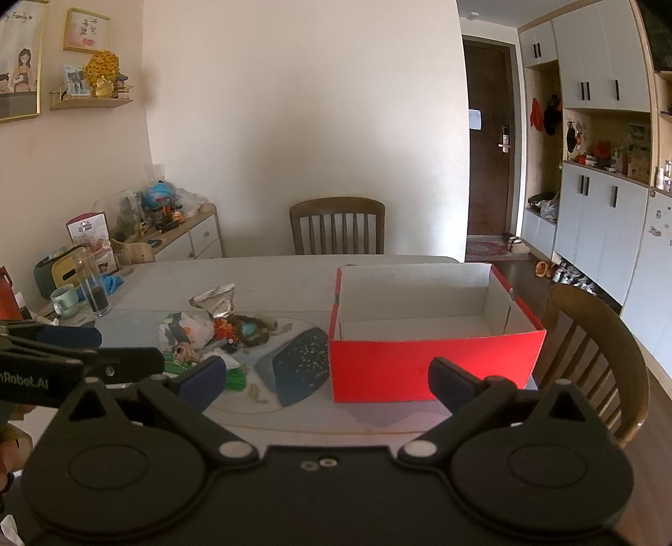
depth from camera for the silver foil packet
Roughly is fine. Reply in plain English. The camera is 57 centimetres from the silver foil packet.
Tell me the distance between the camera and the spot at [582, 181]. Roughly is fine. Reply in plain English. Estimated at 163 centimetres.
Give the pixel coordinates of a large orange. I'd need a view that shows the large orange, and this one doesn't.
Do you think the spot at [156, 104] or the spot at [548, 65] is closer to the camera? Reply in plain English. The spot at [156, 104], by the look of it.
Where in the image can you see a mug? [63, 300]
